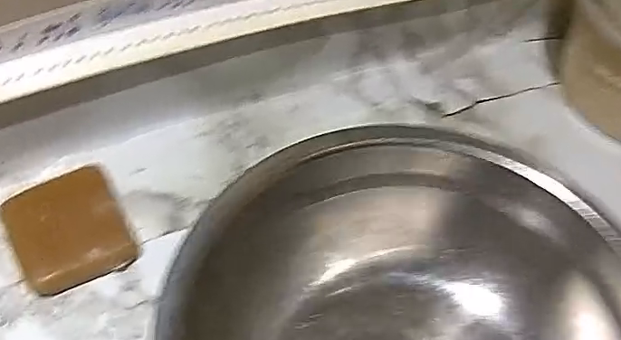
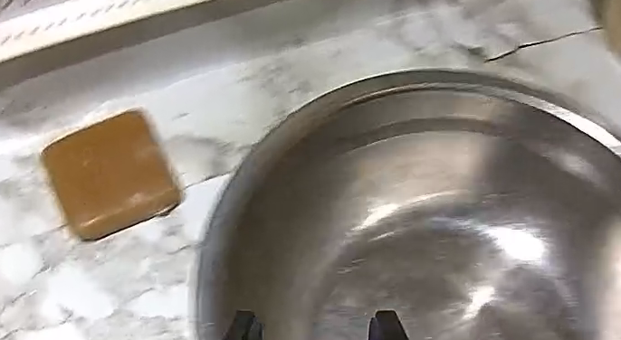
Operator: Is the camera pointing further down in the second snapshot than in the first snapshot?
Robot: yes
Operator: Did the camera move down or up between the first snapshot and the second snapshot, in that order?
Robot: down
